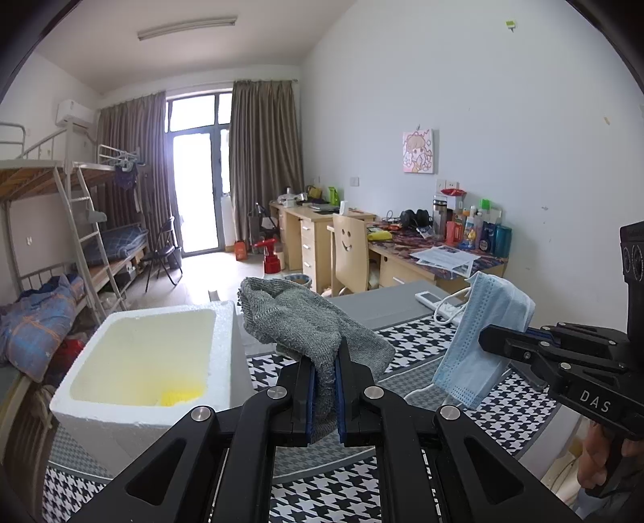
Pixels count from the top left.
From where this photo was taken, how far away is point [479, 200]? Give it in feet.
3.6
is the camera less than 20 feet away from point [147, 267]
Yes
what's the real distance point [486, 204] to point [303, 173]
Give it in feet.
10.3
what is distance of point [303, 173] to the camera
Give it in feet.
12.1
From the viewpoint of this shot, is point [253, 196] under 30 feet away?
Yes
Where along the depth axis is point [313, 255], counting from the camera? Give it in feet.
6.8
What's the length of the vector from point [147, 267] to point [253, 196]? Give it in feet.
6.4
